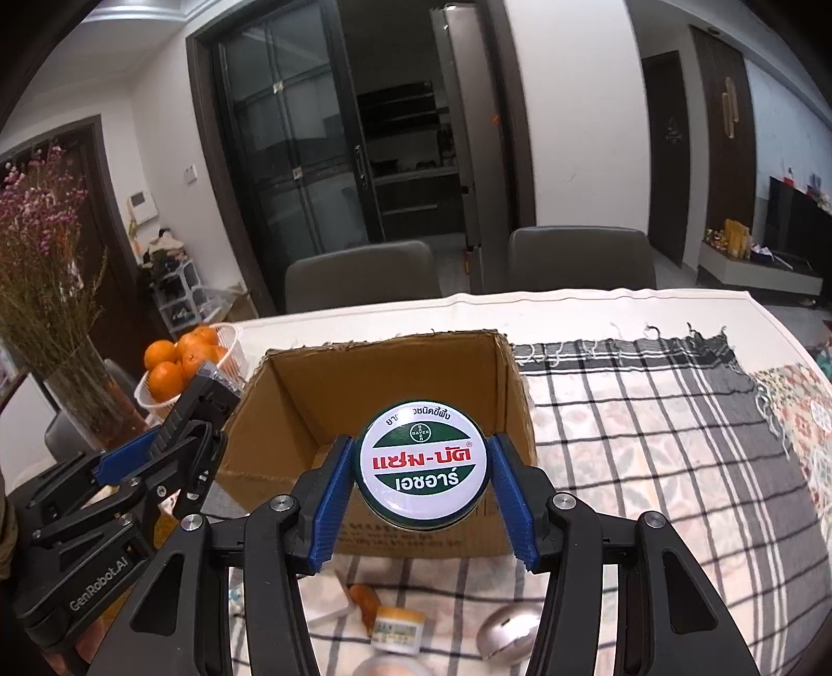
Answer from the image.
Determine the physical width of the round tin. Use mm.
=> Roughly 44 mm.
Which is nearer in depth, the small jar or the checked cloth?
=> The small jar.
